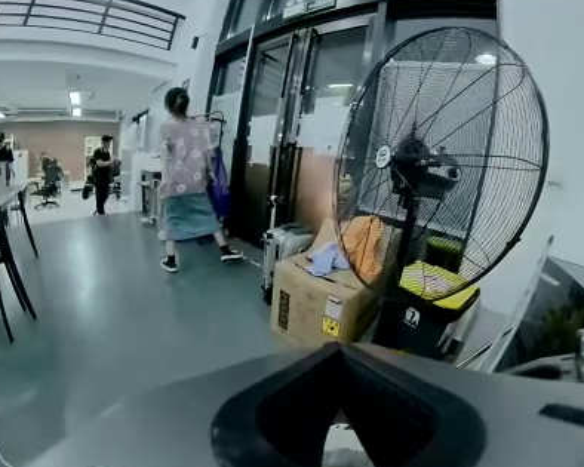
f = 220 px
What distance is the point at (209, 119) from the camera at, in m? Reply in plain English.
=> The depth is 2.55 metres.
Could you estimate how far the point at (175, 108) is from the camera, in m? Reply in plain English.
=> Maybe 1.68 metres.
From this vantage point, how far off is the point at (156, 191), in m? Reply in plain English.
=> It's roughly 3.12 metres from the lens.
